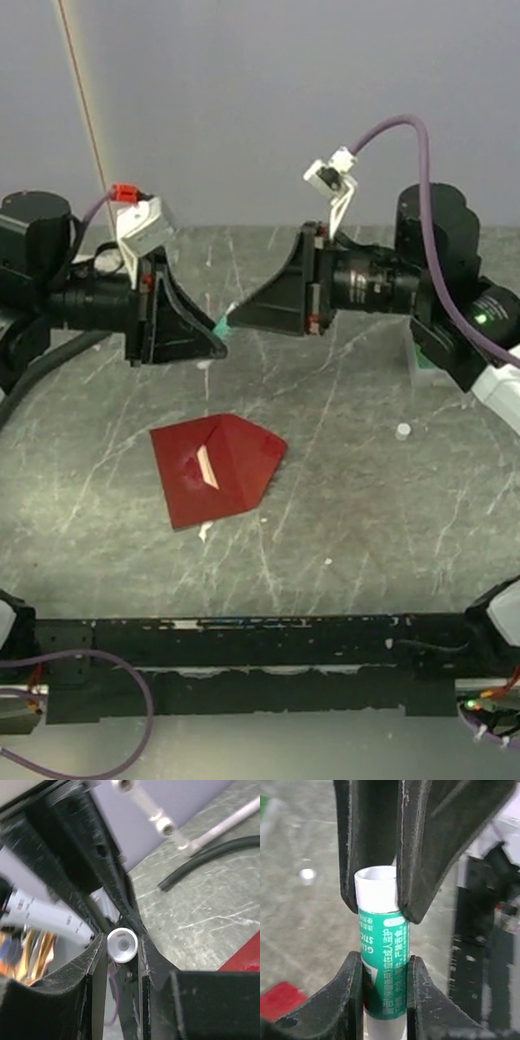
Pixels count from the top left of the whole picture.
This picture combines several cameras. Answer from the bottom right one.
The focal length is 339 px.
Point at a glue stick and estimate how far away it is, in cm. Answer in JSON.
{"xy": [385, 943], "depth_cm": 12.4}
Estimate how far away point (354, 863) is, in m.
0.124
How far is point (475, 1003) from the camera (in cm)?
56.0
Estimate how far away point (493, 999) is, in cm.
57.3
